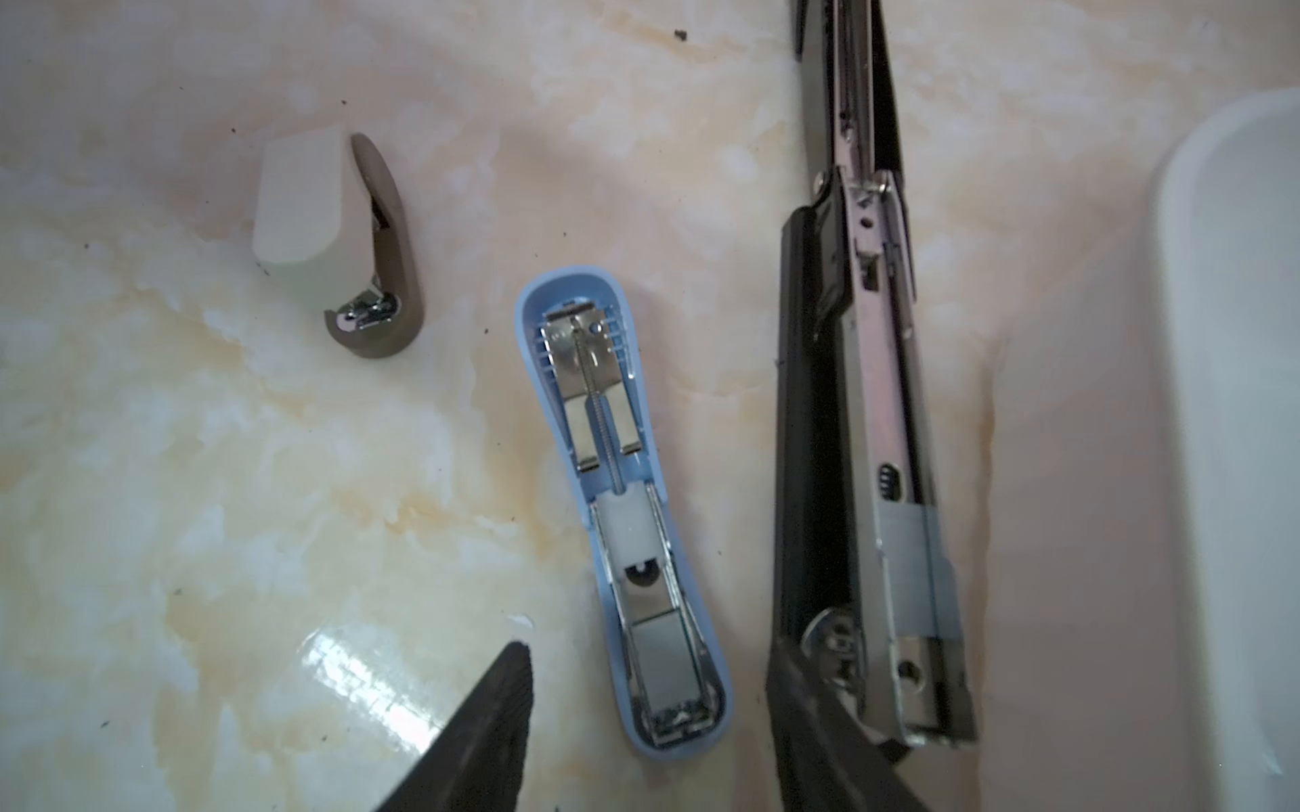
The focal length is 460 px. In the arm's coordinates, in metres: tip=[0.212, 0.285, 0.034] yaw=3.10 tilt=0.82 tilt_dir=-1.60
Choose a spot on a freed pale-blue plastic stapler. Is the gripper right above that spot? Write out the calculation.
Freed pale-blue plastic stapler: at (618, 520)
Spot straight below the gripper: (642, 655)
Offset right in the image ≈ -0.005 m
Offset up in the image ≈ 0.030 m
Image right, in the arm's axes = (cos(yaw), sin(yaw)) = (cos(3.10), sin(3.10)) = (-0.999, 0.042)
Image up, in the arm's axes = (-sin(yaw), cos(yaw)) = (-0.042, -0.999)
Move = offset right * image right + offset up * image up = -0.005 * (-0.999, 0.042) + 0.030 * (-0.042, -0.999) = (0.004, -0.030) m
Goal = tip + move = (0.212, 0.285) + (0.004, -0.030) = (0.216, 0.255) m
Length of the move = sqrt(0.004^2 + (-0.030)^2) = 0.030 m
Lined up (within 0.02 m)? 0.030 >= 0.02, so no
